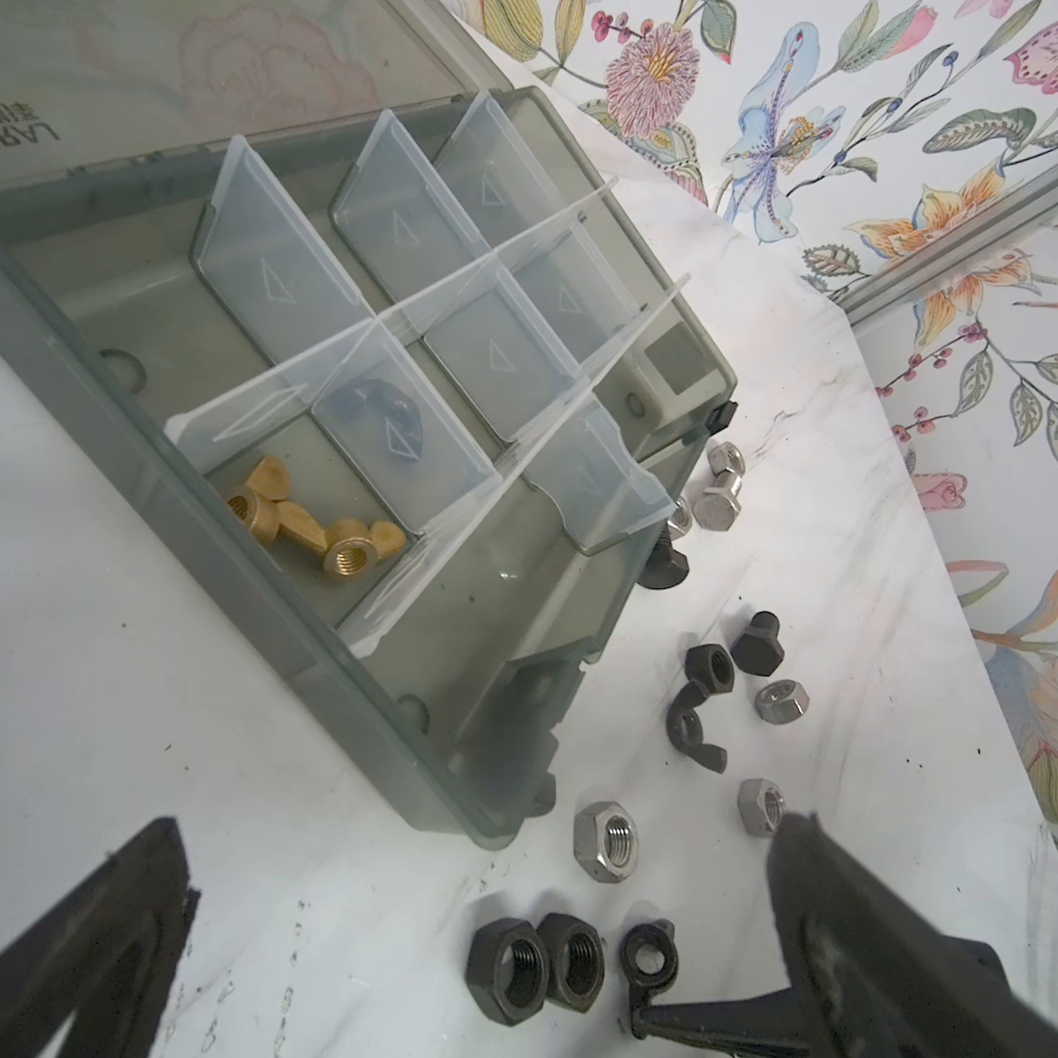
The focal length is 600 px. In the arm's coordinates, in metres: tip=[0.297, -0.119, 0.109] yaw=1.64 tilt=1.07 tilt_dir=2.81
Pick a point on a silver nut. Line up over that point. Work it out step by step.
Silver nut: pixel (604, 828)
Where the gripper would land: (263, 852)
Offset right in the picture ≈ 0.127 m
Offset up in the picture ≈ 0.007 m
Picture right, in the arm's axes = (cos(yaw), sin(yaw)) = (cos(1.64), sin(1.64)) = (-0.069, 0.998)
Picture up, in the arm's axes = (-sin(yaw), cos(yaw)) = (-0.998, -0.069)
Move = offset right * picture right + offset up * picture up = 0.127 * (-0.069, 0.998) + 0.007 * (-0.998, -0.069) = (-0.016, 0.126) m
New position = tip + move = (0.297, -0.119) + (-0.016, 0.126) = (0.281, 0.007) m
Distance to move = sqrt((-0.016)^2 + 0.126^2) = 0.127 m
Lined up already (within 0.02 m)? 0.127 >= 0.02, so no
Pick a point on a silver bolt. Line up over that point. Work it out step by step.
Silver bolt: pixel (715, 509)
Where the gripper would land: (263, 852)
Offset right in the picture ≈ 0.242 m
Offset up in the picture ≈ 0.171 m
Picture right, in the arm's axes = (cos(yaw), sin(yaw)) = (cos(1.64), sin(1.64)) = (-0.069, 0.998)
Picture up, in the arm's axes = (-sin(yaw), cos(yaw)) = (-0.998, -0.069)
Move = offset right * picture right + offset up * picture up = 0.242 * (-0.069, 0.998) + 0.171 * (-0.998, -0.069) = (-0.187, 0.230) m
New position = tip + move = (0.297, -0.119) + (-0.187, 0.230) = (0.110, 0.111) m
Distance to move = sqrt((-0.187)^2 + 0.230^2) = 0.296 m
Lined up already (within 0.02 m)? 0.296 >= 0.02, so no
